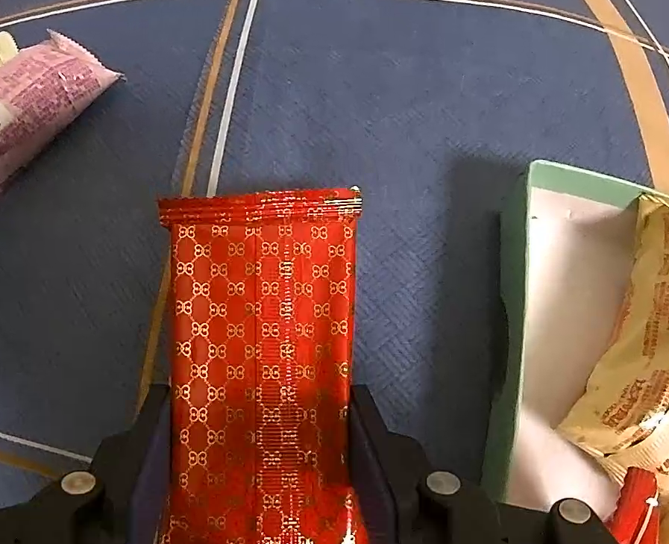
The distance from the mint-green box at (518, 290) to point (204, 169) is 11.6 centimetres.
Point (119, 41) has a depth from the camera of 18.8 centimetres.
The segment joining point (448, 251) and point (394, 235) has a length of 1.9 centimetres.
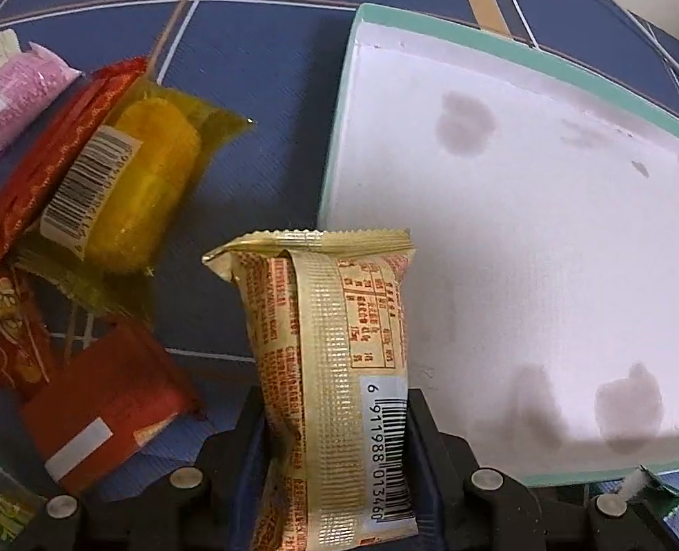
The distance from point (333, 61) to point (348, 152) is 6.8 centimetres.
Point (112, 287) has a depth from the camera of 15.1 centimetres.
The segment joining point (385, 231) and point (579, 545) has a length of 9.2 centimetres.
